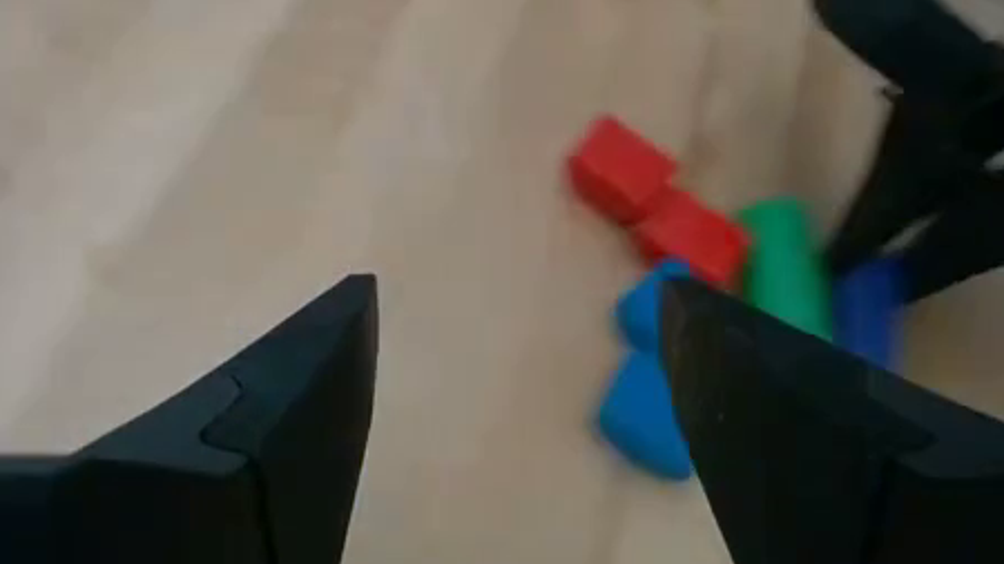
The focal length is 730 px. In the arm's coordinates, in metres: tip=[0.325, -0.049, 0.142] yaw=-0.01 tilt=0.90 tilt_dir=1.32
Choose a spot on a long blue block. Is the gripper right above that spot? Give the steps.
Long blue block: at (641, 429)
Where the gripper would land: (348, 466)
Offset right in the picture ≈ 0.094 m
Offset up in the picture ≈ 0.012 m
Picture right, in the arm's axes = (cos(yaw), sin(yaw)) = (cos(-0.01), sin(-0.01)) = (1.000, -0.010)
Picture up, in the arm's axes = (-sin(yaw), cos(yaw)) = (0.010, 1.000)
Move = offset right · picture right + offset up · picture up = 0.094 · (1.000, -0.010) + 0.012 · (0.010, 1.000) = (0.094, 0.011) m
Target = tip + move = (0.325, -0.049) + (0.094, 0.011) = (0.419, -0.038) m
Distance to move = √(0.094² + 0.011²) = 0.095 m
Lined up (within 0.02 m)? 0.095 ≥ 0.02, so no
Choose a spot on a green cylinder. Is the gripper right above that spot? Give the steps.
Green cylinder: at (784, 284)
Where the gripper would land: (348, 466)
Offset right in the picture ≈ 0.157 m
Offset up in the picture ≈ 0.068 m
Picture right, in the arm's axes = (cos(yaw), sin(yaw)) = (cos(-0.01), sin(-0.01)) = (1.000, -0.010)
Picture up, in the arm's axes = (-sin(yaw), cos(yaw)) = (0.010, 1.000)
Move = offset right · picture right + offset up · picture up = 0.157 · (1.000, -0.010) + 0.068 · (0.010, 1.000) = (0.158, 0.066) m
Target = tip + move = (0.325, -0.049) + (0.158, 0.066) = (0.483, 0.017) m
Distance to move = √(0.158² + 0.066²) = 0.171 m
Lined up (within 0.02 m)? 0.171 ≥ 0.02, so no
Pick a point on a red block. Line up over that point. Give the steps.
Red block: at (621, 168)
Where the gripper would land: (348, 466)
Offset right in the picture ≈ 0.097 m
Offset up in the picture ≈ 0.112 m
Picture right, in the arm's axes = (cos(yaw), sin(yaw)) = (cos(-0.01), sin(-0.01)) = (1.000, -0.010)
Picture up, in the arm's axes = (-sin(yaw), cos(yaw)) = (0.010, 1.000)
Move = offset right · picture right + offset up · picture up = 0.097 · (1.000, -0.010) + 0.112 · (0.010, 1.000) = (0.098, 0.111) m
Target = tip + move = (0.325, -0.049) + (0.098, 0.111) = (0.423, 0.062) m
Distance to move = √(0.098² + 0.111²) = 0.148 m
Lined up before the move (within 0.02 m)? 0.148 ≥ 0.02, so no
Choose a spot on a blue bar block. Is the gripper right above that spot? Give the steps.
Blue bar block: at (641, 306)
Where the gripper would land: (348, 466)
Offset right in the picture ≈ 0.098 m
Offset up in the picture ≈ 0.055 m
Picture right, in the arm's axes = (cos(yaw), sin(yaw)) = (cos(-0.01), sin(-0.01)) = (1.000, -0.010)
Picture up, in the arm's axes = (-sin(yaw), cos(yaw)) = (0.010, 1.000)
Move = offset right · picture right + offset up · picture up = 0.098 · (1.000, -0.010) + 0.055 · (0.010, 1.000) = (0.099, 0.054) m
Target = tip + move = (0.325, -0.049) + (0.099, 0.054) = (0.424, 0.005) m
Distance to move = √(0.099² + 0.054²) = 0.113 m
Lined up (within 0.02 m)? 0.113 ≥ 0.02, so no
